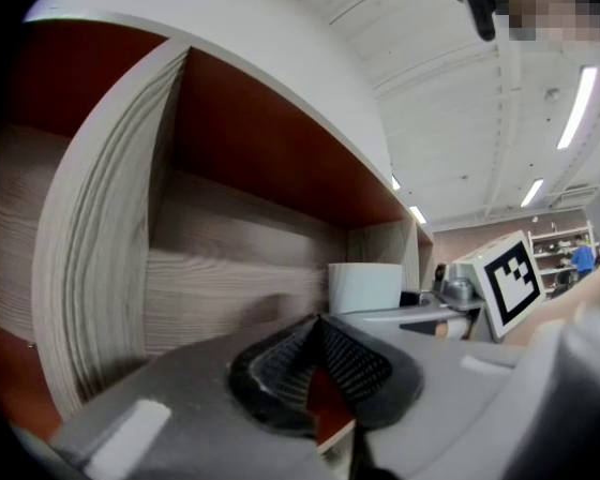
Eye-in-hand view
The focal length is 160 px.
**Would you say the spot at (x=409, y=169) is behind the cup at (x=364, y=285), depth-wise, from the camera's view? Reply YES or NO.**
YES.

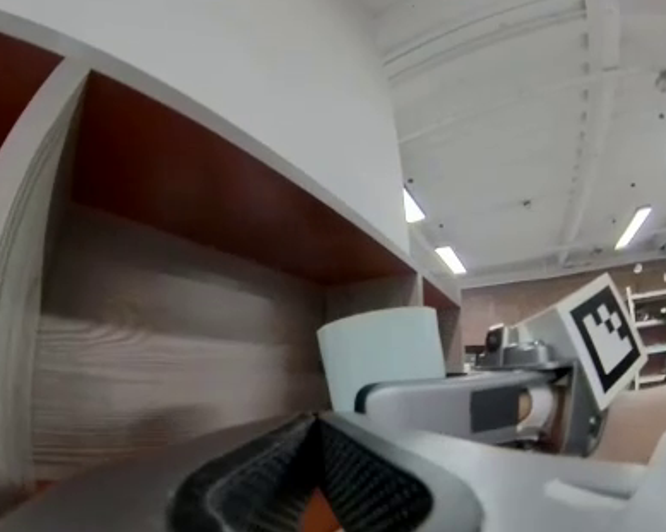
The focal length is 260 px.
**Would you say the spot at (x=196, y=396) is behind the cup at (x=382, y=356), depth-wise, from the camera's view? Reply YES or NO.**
YES.

